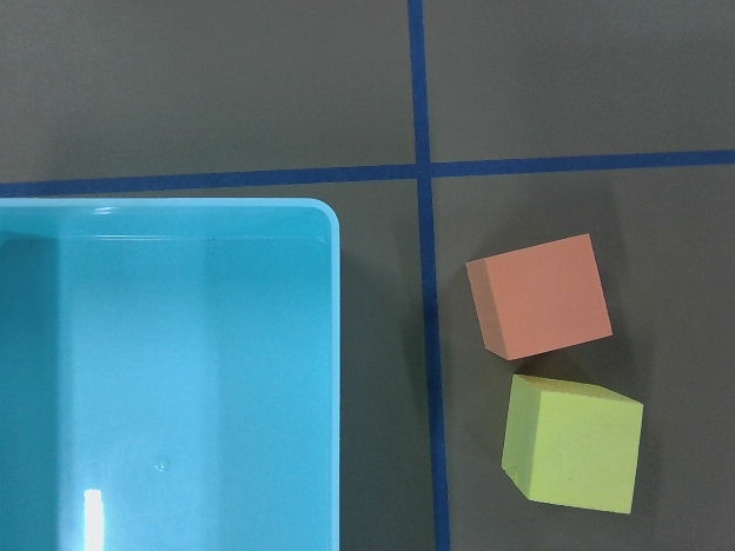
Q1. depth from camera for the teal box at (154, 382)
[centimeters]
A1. Roughly 36.5 cm.

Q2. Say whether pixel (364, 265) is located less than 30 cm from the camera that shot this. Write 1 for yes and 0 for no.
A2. 0

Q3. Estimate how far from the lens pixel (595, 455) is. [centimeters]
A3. Roughly 31.4 cm.

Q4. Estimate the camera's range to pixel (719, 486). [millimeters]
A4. Roughly 373 mm.

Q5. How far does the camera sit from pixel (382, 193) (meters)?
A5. Roughly 0.371 m.

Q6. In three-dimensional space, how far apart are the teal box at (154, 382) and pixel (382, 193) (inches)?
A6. Roughly 7.8 in.

